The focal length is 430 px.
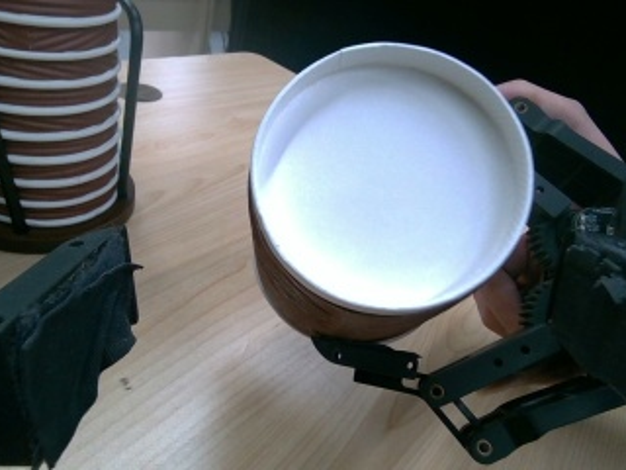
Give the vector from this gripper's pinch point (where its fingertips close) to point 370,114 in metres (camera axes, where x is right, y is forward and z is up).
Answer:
(0.011, 0.006, 0.041)

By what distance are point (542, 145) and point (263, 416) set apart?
0.17m

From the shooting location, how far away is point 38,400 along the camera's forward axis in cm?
6.0

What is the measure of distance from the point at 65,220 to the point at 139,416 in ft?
0.42

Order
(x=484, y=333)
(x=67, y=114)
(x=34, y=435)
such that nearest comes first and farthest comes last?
(x=34, y=435) → (x=67, y=114) → (x=484, y=333)

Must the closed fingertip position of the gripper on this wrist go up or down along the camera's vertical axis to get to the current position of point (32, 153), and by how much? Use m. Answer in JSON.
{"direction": "up", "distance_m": 0.049}

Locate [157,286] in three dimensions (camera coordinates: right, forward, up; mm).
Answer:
(-90, 243, -30)

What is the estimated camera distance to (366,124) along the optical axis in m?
0.12

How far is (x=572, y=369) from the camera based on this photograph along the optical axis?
0.480 feet

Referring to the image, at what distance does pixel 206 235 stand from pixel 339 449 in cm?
16.0

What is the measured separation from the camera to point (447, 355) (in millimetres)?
256

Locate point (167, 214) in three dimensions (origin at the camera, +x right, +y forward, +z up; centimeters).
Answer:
(-10.3, 29.7, 1.5)

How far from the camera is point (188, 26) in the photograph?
179.4 cm

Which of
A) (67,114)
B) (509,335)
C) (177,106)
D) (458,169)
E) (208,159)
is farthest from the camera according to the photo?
(177,106)

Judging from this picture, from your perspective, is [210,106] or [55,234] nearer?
[55,234]

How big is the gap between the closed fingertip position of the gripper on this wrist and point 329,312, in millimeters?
15

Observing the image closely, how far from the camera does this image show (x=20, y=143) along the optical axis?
0.21 m

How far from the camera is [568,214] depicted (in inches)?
6.21

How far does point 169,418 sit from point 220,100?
1.210ft

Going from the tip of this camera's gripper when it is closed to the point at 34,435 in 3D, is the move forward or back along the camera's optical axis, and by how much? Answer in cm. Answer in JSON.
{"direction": "back", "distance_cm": 5.4}

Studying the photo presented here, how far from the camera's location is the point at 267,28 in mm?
1444

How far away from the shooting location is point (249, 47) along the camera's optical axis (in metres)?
1.54

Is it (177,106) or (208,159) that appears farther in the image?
(177,106)

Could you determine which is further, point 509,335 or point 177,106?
point 177,106

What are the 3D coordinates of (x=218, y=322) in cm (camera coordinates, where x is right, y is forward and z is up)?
(-5.3, 23.4, -4.8)

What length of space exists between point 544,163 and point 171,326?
0.19 metres
